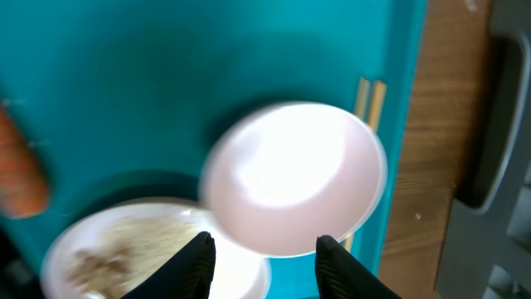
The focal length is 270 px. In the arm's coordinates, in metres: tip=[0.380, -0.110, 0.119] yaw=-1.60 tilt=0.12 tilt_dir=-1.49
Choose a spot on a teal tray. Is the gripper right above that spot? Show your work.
Teal tray: at (133, 75)
Where the gripper would land: (246, 130)
Offset right in the picture ≈ -0.072 m
Offset up in the picture ≈ 0.039 m
Picture right, in the arm's axes = (cos(yaw), sin(yaw)) = (cos(-1.60), sin(-1.60)) = (-0.029, -1.000)
Picture up, in the arm's axes = (-sin(yaw), cos(yaw)) = (1.000, -0.029)
Move = offset right · picture right + offset up · picture up = -0.072 · (-0.029, -1.000) + 0.039 · (1.000, -0.029) = (0.041, 0.071) m
New position = tip + move = (0.380, -0.110) + (0.041, 0.071) = (0.421, -0.039) m
Distance to move = √(0.041² + 0.071²) = 0.082 m
Lined up (within 0.02 m)? 0.082 ≥ 0.02, so no
